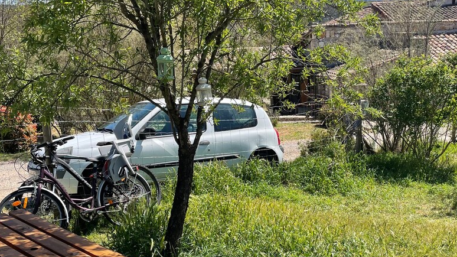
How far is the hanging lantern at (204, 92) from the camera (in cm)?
512.5
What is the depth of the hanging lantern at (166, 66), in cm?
457.4
